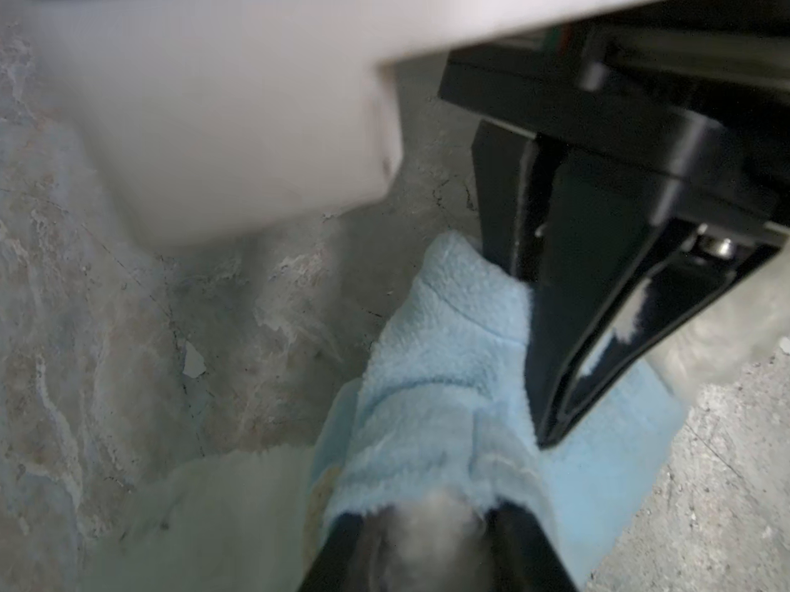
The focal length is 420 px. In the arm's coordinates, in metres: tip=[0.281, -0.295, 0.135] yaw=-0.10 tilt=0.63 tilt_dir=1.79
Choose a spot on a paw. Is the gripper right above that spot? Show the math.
Paw: pixel (426, 552)
Going straight down, the gripper lands at: (429, 506)
Gap right in the picture ~ 0.004 m
Gap up in the picture ~ -0.001 m
Picture right, in the arm's axes = (cos(yaw), sin(yaw)) = (cos(-0.10), sin(-0.10)) = (0.995, -0.100)
Picture up, in the arm's axes = (-sin(yaw), cos(yaw)) = (0.100, 0.995)
Move = gap right * picture right + gap up * picture up = 0.004 * (0.995, -0.100) + (-0.001) * (0.100, 0.995) = (0.004, -0.001) m
New position = tip + move = (0.281, -0.295) + (0.004, -0.001) = (0.285, -0.296) m
Distance to move = sqrt(0.004**2 + (-0.001)**2) = 0.004 m
Lined up (within 0.02 m)? 0.004 < 0.02, so yes
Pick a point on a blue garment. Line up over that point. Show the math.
Blue garment: pixel (447, 371)
Going straight down, the gripper lands at: (429, 506)
Gap right in the picture ~ 0.004 m
Gap up in the picture ~ 0.028 m
Picture right, in the arm's axes = (cos(yaw), sin(yaw)) = (cos(-0.10), sin(-0.10)) = (0.995, -0.100)
Picture up, in the arm's axes = (-sin(yaw), cos(yaw)) = (0.100, 0.995)
Move = gap right * picture right + gap up * picture up = 0.004 * (0.995, -0.100) + 0.028 * (0.100, 0.995) = (0.007, 0.027) m
New position = tip + move = (0.281, -0.295) + (0.007, 0.027) = (0.288, -0.268) m
Distance to move = sqrt(0.007**2 + 0.027**2) = 0.028 m
Lined up already (within 0.02 m)? 0.028 >= 0.02, so no
